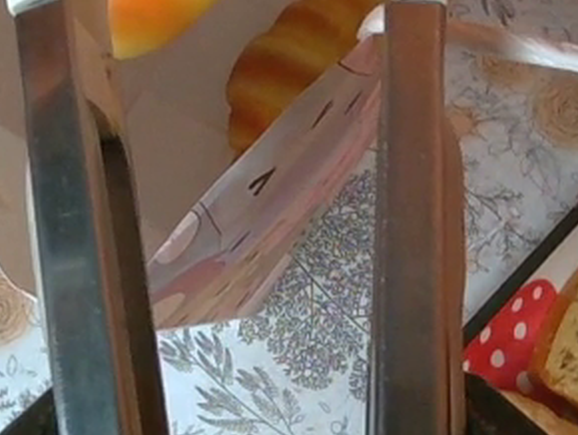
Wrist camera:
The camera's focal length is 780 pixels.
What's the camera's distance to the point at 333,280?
Looks like 0.38m.
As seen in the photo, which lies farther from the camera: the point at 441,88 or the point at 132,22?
the point at 132,22
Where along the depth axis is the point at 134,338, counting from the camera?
0.08m, roughly.
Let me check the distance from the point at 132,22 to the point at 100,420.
Somewhere around 0.08m.
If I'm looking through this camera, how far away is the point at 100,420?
0.08m or so.
